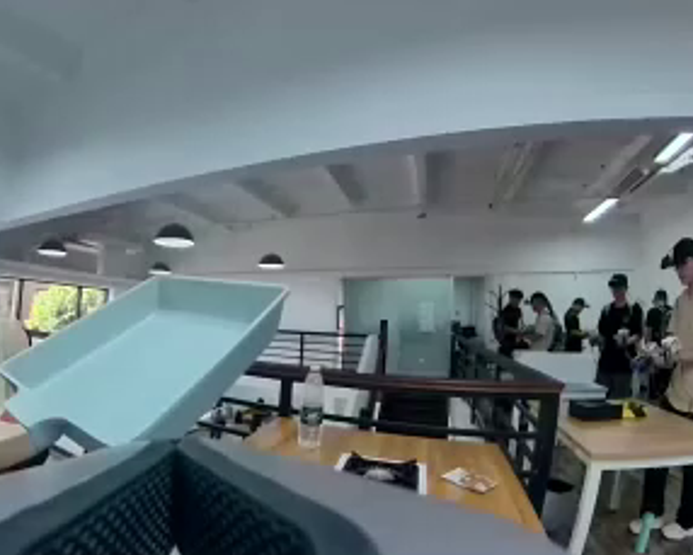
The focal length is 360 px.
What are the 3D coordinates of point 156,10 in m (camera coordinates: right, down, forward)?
(-1.310, -2.159, 2.202)

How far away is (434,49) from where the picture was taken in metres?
1.903

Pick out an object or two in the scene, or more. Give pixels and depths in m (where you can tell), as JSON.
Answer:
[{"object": "pan", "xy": [134, 364], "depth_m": 0.262}, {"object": "table", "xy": [645, 447]}]

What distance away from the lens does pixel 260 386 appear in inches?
219.23

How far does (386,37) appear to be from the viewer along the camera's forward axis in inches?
77.45

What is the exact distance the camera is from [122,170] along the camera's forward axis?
7.380ft

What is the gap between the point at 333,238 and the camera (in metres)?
7.192

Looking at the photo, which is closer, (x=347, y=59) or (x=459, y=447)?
(x=459, y=447)

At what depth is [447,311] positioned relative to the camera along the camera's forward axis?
710.3 cm

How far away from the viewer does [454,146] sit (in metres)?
1.946

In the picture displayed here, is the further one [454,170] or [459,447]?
[454,170]

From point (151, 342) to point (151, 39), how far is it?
3187 mm

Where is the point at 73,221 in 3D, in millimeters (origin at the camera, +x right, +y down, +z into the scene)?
(-4367, -917, 4776)

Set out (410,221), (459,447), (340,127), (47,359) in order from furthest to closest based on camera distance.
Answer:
(410,221), (340,127), (459,447), (47,359)

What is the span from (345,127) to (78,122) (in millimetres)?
2436

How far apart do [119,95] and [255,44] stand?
1266 millimetres

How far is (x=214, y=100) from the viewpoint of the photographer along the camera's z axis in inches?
84.94

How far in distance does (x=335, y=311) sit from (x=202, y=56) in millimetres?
5584
